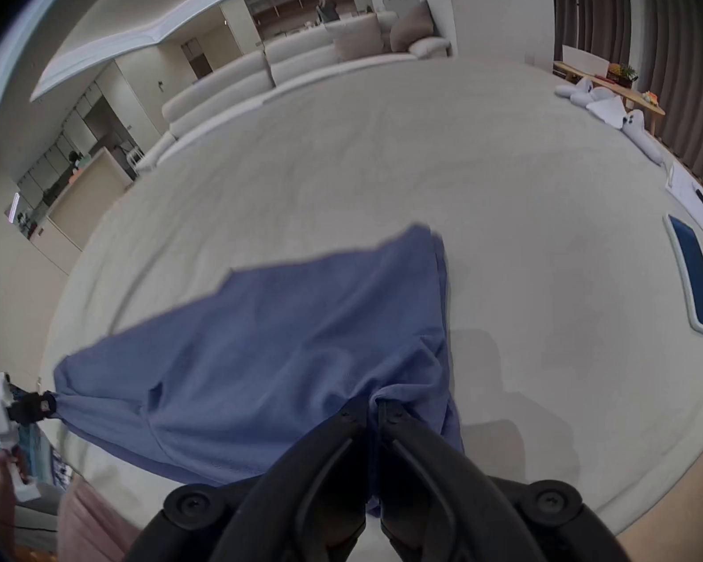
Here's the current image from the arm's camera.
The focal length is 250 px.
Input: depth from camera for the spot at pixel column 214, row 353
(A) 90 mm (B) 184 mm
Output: (B)
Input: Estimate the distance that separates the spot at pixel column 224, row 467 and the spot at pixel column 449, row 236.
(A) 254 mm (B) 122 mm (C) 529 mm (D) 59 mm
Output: (A)
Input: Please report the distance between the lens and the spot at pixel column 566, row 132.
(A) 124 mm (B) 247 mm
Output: (B)
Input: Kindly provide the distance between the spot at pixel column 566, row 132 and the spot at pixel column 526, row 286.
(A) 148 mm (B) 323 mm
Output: (B)
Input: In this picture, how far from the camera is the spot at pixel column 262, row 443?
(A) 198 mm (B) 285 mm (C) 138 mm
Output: (C)
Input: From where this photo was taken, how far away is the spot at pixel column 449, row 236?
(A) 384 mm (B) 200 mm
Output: (B)
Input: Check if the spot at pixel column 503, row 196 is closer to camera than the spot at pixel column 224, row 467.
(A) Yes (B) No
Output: (B)
